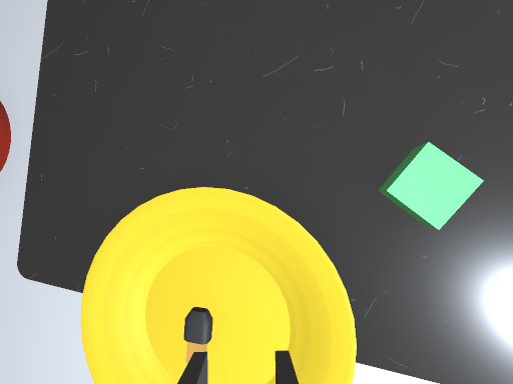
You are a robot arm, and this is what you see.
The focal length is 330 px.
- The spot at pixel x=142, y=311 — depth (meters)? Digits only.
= 0.231
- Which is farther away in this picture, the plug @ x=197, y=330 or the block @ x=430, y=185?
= plug
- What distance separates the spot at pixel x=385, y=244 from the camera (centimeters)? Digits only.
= 19.9
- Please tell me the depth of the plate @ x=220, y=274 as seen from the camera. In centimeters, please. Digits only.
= 21.8
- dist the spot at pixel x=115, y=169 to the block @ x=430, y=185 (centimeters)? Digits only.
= 20.6
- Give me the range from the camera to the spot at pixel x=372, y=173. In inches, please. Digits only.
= 7.9
